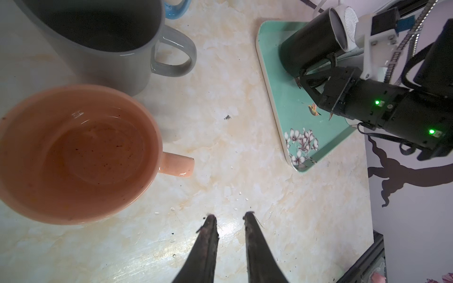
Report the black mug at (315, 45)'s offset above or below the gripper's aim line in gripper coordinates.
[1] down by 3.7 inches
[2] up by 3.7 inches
[2]
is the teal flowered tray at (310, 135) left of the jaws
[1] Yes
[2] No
[2]
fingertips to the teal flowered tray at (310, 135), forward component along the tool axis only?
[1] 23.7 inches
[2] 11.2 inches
[2]
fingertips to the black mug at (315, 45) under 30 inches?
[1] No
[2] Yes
[2]
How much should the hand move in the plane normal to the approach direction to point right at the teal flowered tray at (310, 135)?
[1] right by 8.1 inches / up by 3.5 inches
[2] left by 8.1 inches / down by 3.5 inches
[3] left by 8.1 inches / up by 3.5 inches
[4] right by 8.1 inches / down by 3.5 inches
[4]
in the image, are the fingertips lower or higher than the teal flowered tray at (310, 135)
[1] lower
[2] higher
[1]
